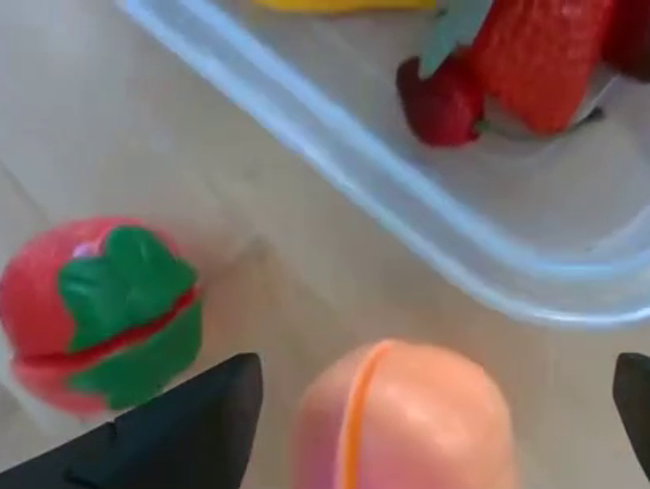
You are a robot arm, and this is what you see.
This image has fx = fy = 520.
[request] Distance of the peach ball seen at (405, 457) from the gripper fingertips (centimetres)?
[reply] 1.9 cm.
